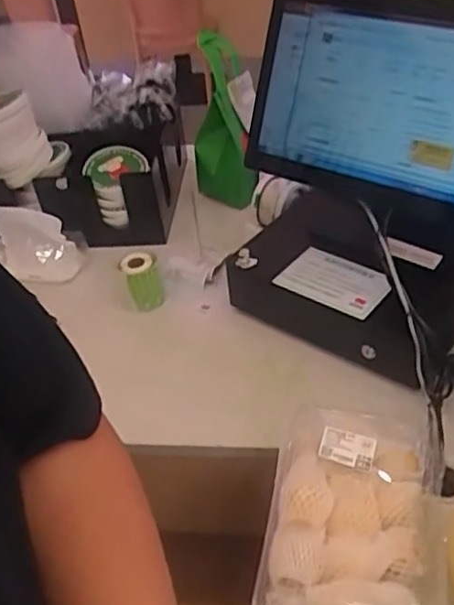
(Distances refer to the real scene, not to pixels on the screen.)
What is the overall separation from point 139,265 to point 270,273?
0.619ft

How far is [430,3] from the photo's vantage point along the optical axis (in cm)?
60.6

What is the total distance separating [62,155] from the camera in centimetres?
99.5

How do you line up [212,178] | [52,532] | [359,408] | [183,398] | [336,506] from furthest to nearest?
[212,178], [183,398], [359,408], [336,506], [52,532]

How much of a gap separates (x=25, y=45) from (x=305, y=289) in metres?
0.551

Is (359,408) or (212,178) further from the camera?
(212,178)

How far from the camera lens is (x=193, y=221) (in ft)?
3.436

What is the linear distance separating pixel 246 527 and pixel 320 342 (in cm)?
28.8

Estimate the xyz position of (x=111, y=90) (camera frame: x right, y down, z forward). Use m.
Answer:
(-0.179, -0.327, 1.021)

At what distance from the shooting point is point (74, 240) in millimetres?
1010

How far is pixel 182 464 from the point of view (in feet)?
2.725

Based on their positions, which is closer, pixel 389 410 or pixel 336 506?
pixel 336 506

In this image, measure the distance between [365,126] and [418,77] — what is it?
0.294 feet

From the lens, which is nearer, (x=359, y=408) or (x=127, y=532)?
(x=127, y=532)

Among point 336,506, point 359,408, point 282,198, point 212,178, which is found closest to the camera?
point 336,506

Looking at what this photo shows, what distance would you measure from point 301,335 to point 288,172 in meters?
0.229

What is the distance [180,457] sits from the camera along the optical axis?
81.9 cm

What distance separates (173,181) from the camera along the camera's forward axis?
109.6 centimetres

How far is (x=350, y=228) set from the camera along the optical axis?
83.7 centimetres

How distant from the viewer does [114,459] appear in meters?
0.380

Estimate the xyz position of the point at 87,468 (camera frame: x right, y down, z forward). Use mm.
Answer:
(-80, 95, 369)

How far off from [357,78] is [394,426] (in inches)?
14.95

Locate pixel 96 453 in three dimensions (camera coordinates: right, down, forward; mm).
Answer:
(-76, 88, 377)
